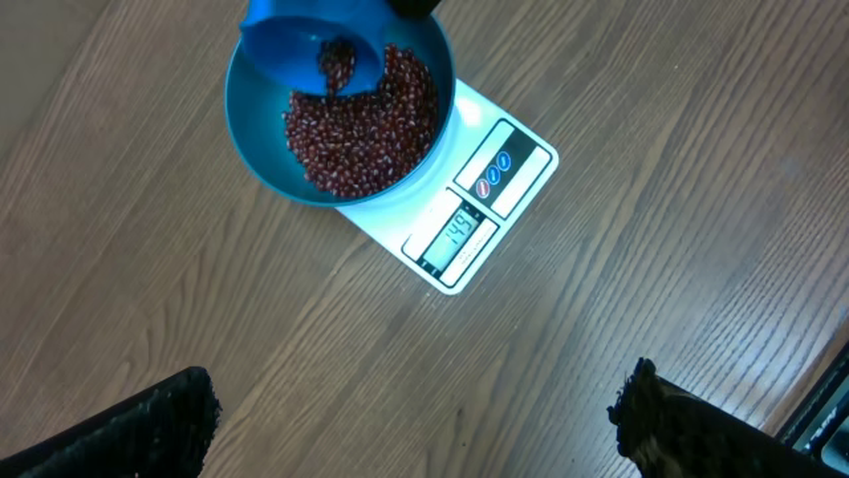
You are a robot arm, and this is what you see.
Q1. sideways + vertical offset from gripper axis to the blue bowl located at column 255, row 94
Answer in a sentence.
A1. The sideways and vertical offset from the gripper's axis to the blue bowl located at column 255, row 94 is 0.133m to the left and 0.027m up.

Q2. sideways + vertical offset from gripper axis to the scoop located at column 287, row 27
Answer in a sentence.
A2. The sideways and vertical offset from the gripper's axis to the scoop located at column 287, row 27 is 0.084m to the left and 0.074m up.

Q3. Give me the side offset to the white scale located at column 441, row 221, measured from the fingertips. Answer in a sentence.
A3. The left-right offset of the white scale located at column 441, row 221 with respect to the end effector is 0.012m to the right.

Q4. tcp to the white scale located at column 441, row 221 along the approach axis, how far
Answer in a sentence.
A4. The remaining forward travel before the fingers are even with the white scale located at column 441, row 221 is 0.264m.

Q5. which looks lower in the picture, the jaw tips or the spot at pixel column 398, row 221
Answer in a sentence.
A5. In the picture, the jaw tips appear lower than the spot at pixel column 398, row 221.

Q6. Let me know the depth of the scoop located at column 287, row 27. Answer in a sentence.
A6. In camera coordinates, the scoop located at column 287, row 27 has a depth of 0.258m.

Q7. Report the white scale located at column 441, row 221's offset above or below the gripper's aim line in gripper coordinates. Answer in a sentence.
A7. The gripper's vertical error to the white scale located at column 441, row 221, expressed in its own frame, is 0.074m down.

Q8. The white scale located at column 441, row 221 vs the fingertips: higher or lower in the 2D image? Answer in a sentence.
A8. The white scale located at column 441, row 221 is higher in the 2D image.

